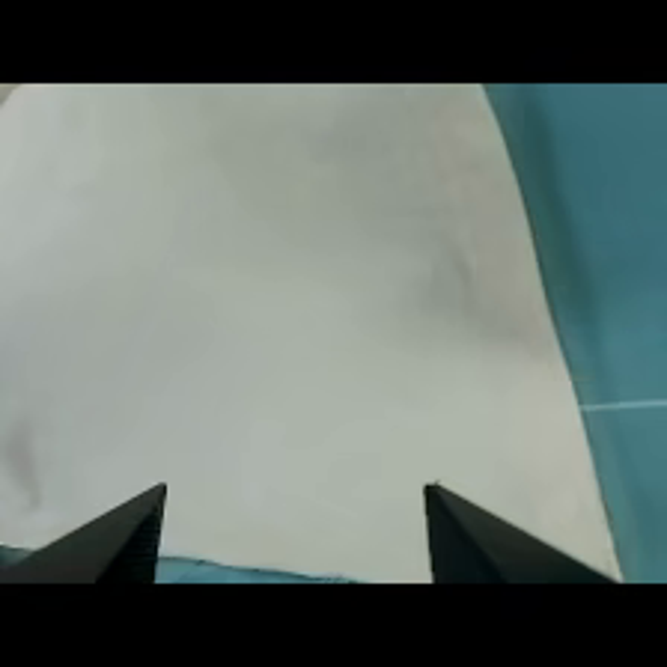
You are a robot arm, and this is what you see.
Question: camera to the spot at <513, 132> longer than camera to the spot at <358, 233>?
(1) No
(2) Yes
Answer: 1

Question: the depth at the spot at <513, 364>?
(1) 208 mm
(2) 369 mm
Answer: 1

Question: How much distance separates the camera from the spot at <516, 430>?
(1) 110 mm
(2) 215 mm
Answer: 2

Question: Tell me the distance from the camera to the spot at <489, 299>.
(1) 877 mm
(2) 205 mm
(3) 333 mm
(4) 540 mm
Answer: 2

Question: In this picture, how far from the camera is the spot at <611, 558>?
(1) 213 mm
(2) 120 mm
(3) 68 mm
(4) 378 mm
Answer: 1

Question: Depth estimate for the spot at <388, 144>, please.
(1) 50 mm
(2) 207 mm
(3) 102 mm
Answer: 2

